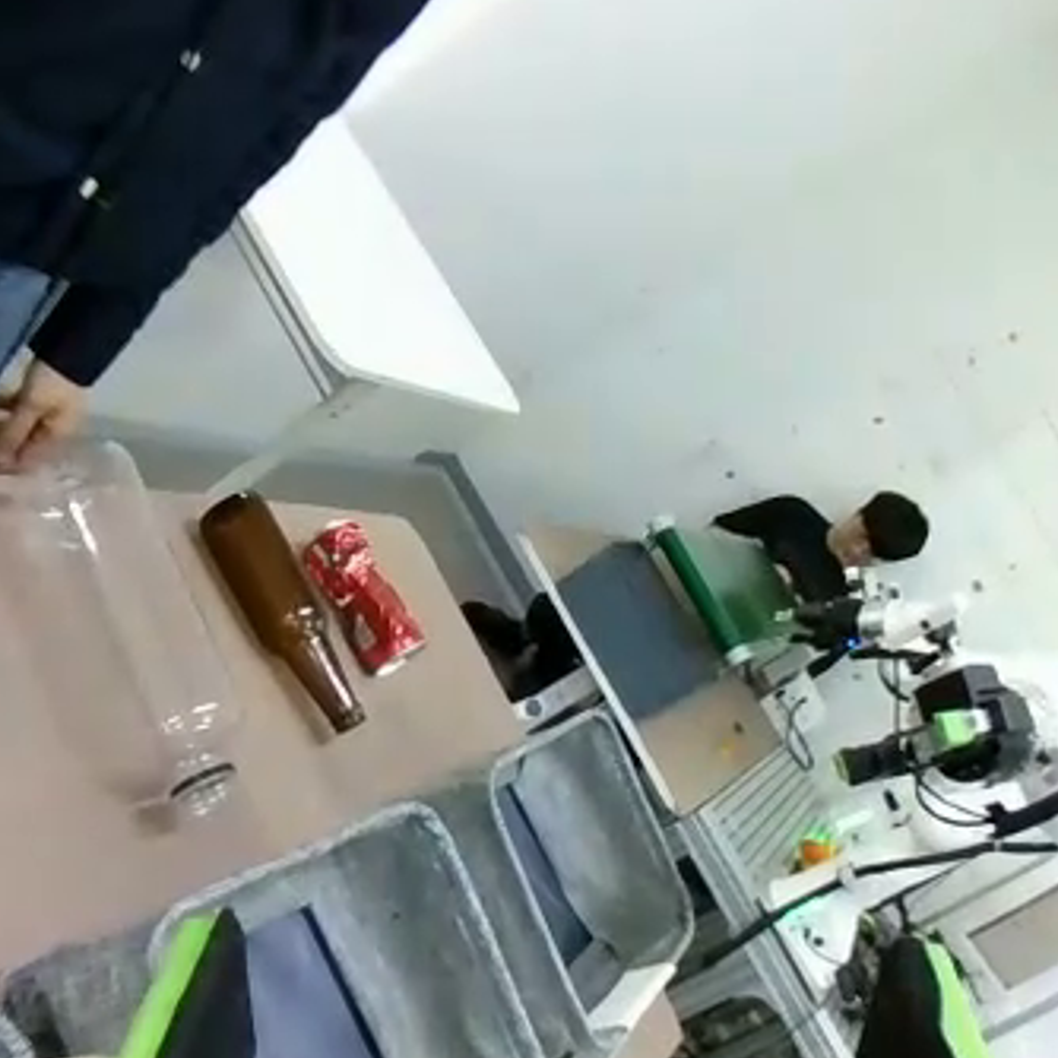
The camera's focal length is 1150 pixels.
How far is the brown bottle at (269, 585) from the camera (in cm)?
86.1
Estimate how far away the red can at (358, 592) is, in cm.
95.3
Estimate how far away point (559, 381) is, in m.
3.506
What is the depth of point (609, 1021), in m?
0.825
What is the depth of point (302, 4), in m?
0.532
